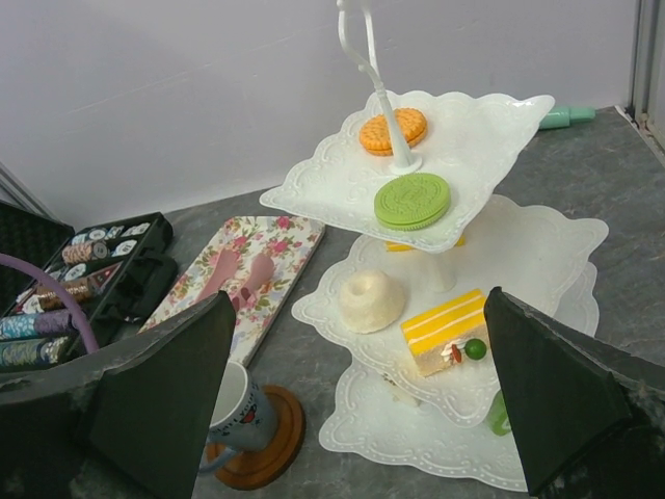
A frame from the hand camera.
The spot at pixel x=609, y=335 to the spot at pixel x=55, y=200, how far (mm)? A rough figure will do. 1074 millimeters
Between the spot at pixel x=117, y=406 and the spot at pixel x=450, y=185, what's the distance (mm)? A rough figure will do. 226 millimeters
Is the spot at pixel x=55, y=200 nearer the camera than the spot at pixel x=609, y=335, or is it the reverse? the spot at pixel x=609, y=335
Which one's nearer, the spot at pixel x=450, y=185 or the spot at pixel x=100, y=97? the spot at pixel x=450, y=185
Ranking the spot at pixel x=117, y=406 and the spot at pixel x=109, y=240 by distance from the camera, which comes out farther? the spot at pixel x=109, y=240
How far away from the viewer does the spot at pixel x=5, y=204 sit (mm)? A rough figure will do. 894 millimeters
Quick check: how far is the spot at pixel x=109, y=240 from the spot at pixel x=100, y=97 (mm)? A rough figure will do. 256 millimeters
